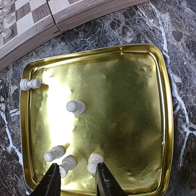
**Question:** Estimate the distance between the fingertips and the tray at [167, 122]. Give it in centimeters.
**Answer:** 10.2 cm

